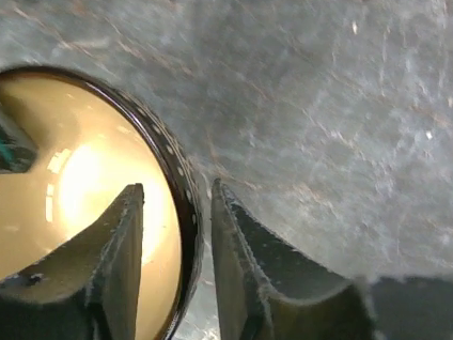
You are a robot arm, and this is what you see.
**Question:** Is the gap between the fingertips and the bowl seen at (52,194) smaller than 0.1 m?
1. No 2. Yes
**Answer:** 2

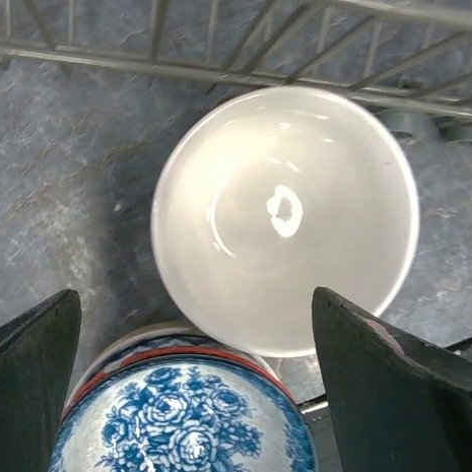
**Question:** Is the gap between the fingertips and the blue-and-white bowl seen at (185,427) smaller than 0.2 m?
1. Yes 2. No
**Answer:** 1

